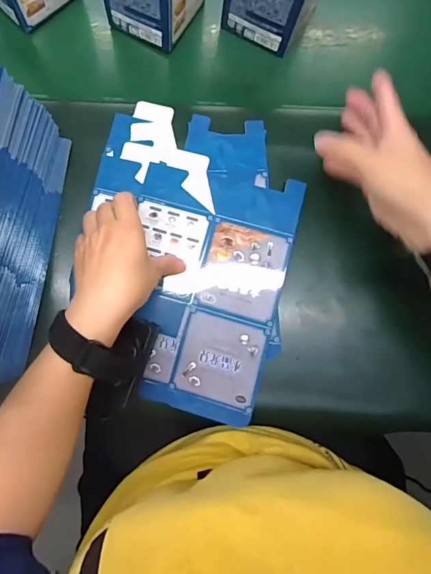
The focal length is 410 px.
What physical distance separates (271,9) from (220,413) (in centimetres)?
39.0

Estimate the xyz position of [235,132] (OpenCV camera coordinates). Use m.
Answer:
(0.020, -0.165, 0.416)

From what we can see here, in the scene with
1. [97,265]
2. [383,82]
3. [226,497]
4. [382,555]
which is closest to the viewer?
[382,555]

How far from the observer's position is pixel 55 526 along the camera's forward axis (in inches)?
20.28

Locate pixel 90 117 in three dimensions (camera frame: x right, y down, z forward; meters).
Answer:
(-0.132, -0.180, 0.394)

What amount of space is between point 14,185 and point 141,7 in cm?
22.2

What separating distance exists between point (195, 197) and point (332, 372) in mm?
212

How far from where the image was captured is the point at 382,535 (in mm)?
249

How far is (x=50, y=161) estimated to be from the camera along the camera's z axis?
0.363 meters

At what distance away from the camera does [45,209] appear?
37.4cm

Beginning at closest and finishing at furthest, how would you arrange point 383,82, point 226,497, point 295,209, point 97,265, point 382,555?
point 382,555 → point 226,497 → point 97,265 → point 383,82 → point 295,209

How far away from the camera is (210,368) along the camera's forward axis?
40.0 centimetres

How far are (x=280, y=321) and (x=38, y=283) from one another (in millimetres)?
238

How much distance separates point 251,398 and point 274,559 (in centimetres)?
16.0

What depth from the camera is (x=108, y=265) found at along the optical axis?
0.321m

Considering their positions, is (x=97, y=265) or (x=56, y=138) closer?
(x=97, y=265)

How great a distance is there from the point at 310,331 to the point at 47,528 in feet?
1.284

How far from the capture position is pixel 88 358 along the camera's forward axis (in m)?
0.300

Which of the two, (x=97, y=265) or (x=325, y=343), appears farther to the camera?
(x=325, y=343)

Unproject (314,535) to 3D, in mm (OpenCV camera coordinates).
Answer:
(51, 131, 254)

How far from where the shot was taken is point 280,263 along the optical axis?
40.9cm

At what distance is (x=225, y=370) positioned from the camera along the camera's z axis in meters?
0.402

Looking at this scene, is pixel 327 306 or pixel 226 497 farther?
pixel 327 306
